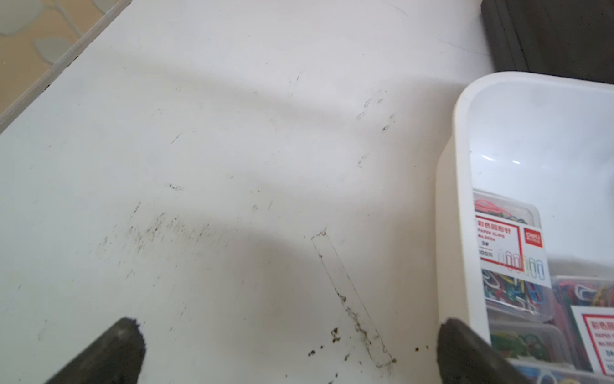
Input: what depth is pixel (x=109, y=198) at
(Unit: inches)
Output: Estimated at 8.9 in.
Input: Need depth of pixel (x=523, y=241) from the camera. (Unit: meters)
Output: Its depth is about 0.197 m.
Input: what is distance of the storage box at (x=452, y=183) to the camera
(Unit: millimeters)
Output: The camera is 176 mm from the storage box at (x=452, y=183).
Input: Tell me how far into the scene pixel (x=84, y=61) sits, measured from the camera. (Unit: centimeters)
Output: 28.6 cm from the camera.
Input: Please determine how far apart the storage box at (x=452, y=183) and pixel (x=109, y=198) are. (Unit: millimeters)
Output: Straight line: 237 mm.
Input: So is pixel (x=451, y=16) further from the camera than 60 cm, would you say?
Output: no
